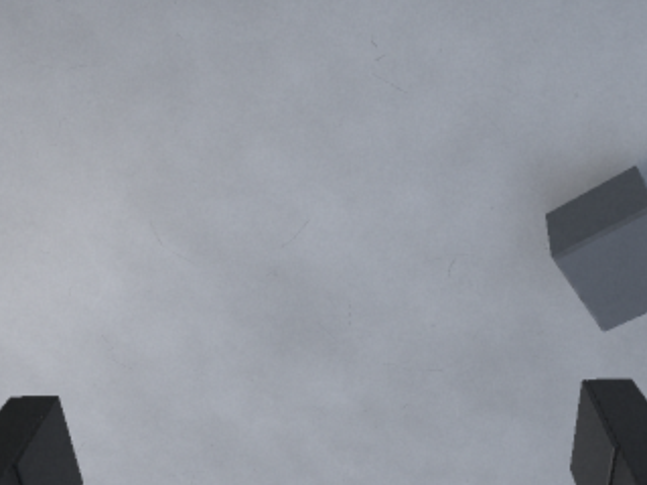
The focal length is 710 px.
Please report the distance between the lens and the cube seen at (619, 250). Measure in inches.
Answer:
8.4 in.
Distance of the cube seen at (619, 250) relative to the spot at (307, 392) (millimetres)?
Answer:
152 mm.
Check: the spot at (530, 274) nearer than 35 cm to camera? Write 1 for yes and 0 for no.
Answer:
1
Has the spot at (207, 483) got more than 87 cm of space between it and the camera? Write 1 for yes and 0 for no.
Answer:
0
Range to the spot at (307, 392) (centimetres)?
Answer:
31.0 cm.
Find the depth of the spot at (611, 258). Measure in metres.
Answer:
0.215 m.
